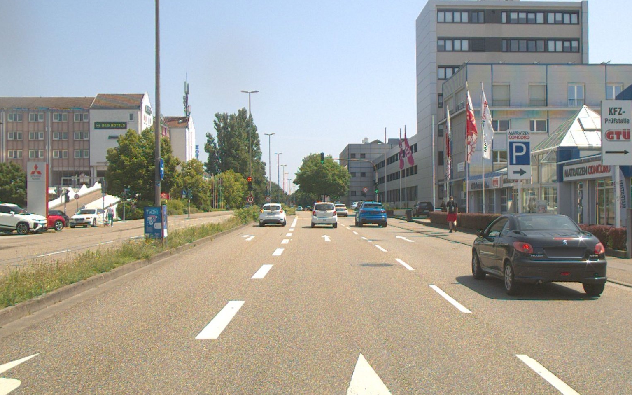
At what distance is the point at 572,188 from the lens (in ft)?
129

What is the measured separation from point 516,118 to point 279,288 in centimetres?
5539

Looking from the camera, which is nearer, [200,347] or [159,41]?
[200,347]

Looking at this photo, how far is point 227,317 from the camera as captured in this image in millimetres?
8961

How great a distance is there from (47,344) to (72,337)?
16.9 inches

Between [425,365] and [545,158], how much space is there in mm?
36919

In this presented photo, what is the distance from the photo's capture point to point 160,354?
22.5ft

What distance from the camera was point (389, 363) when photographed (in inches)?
255

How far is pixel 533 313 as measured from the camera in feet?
31.3

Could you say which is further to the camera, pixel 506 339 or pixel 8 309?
pixel 8 309

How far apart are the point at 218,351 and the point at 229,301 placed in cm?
356

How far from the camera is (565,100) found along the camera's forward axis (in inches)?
2484

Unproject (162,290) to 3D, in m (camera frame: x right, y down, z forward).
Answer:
(-2.66, 1.55, 11.64)

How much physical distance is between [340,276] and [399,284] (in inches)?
70.1

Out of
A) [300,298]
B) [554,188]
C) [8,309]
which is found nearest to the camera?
[8,309]

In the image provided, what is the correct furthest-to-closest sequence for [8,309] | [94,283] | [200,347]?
1. [94,283]
2. [8,309]
3. [200,347]

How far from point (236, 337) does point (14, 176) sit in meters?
78.1

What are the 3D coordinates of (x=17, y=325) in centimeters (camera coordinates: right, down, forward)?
(-371, 152, 844)

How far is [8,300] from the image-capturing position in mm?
8857

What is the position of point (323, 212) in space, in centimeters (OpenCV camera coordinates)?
(48, 87, 4052)

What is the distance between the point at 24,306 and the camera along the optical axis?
29.3ft

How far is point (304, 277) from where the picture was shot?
44.9 ft

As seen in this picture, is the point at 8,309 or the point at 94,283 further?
the point at 94,283
